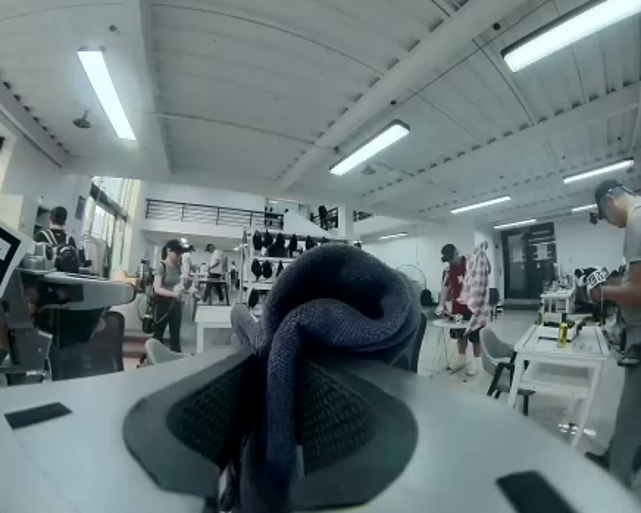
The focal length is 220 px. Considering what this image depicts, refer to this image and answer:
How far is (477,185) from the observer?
3978mm

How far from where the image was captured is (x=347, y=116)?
210.8cm

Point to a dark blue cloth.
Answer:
[337, 293]

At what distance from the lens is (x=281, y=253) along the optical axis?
3.431 m

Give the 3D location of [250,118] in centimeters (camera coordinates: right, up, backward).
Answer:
(-73.9, 155.1, -211.0)

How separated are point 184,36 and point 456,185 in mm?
4772

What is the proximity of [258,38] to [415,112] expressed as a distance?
5.787ft

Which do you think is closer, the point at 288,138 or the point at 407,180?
the point at 288,138

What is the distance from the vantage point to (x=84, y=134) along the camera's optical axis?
161.2 cm

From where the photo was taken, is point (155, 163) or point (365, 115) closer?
point (365, 115)

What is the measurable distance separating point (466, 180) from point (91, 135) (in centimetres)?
606.5

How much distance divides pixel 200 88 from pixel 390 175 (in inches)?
126.82

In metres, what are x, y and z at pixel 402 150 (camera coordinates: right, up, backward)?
(1.196, 1.458, -2.916)

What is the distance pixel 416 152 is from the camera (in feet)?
9.678

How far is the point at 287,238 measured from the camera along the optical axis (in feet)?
11.142

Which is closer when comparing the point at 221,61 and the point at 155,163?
the point at 221,61

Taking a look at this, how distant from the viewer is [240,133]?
7.704 ft

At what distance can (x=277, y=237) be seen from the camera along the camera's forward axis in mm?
3277
